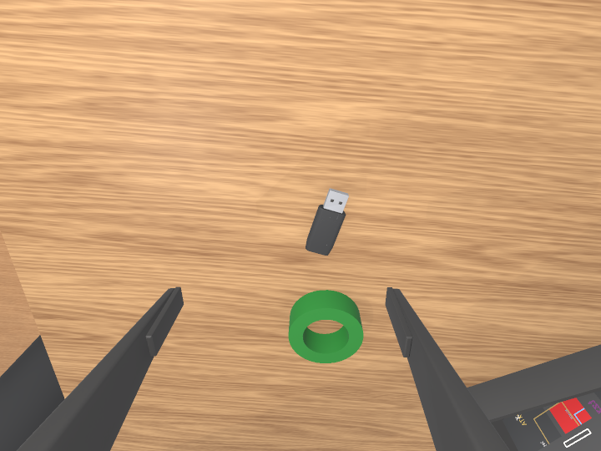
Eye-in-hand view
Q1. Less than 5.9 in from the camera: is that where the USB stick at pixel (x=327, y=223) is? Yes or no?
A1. No.

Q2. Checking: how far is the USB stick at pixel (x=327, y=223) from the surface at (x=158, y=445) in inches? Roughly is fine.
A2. Approximately 12 in.

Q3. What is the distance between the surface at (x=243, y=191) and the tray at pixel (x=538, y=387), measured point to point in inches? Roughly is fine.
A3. Approximately 10 in.

